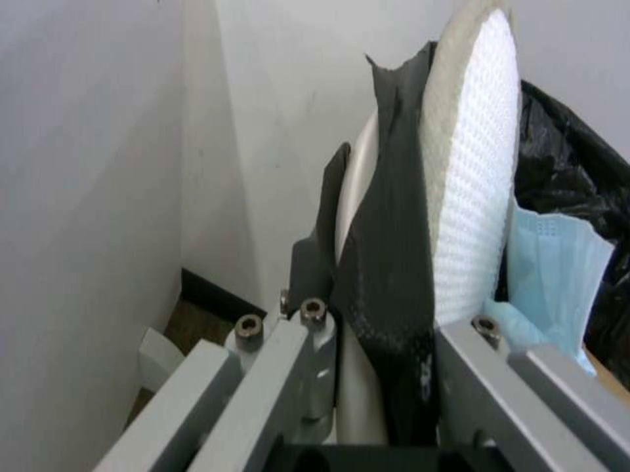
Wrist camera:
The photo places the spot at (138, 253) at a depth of 26.5 centimeters.
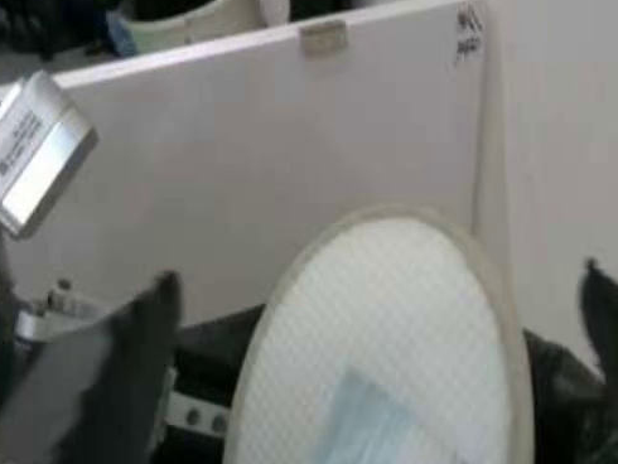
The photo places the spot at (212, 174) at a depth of 58.4 centimeters.
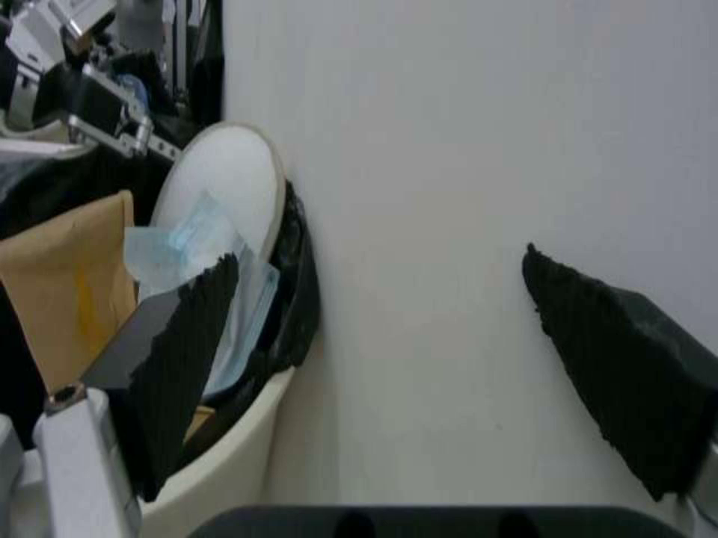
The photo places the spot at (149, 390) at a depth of 7.3 centimeters.
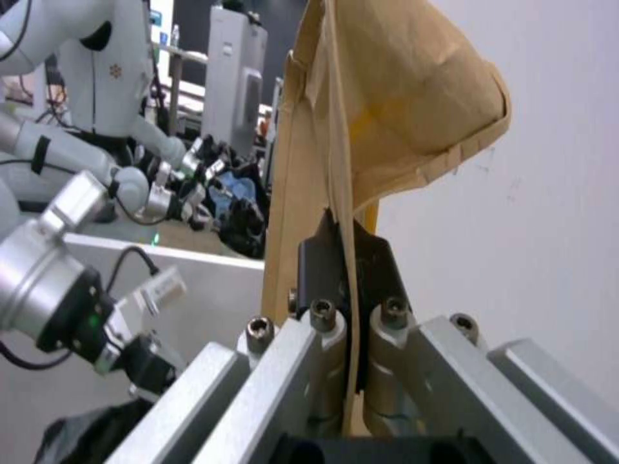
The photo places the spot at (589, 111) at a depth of 33.7 centimeters.
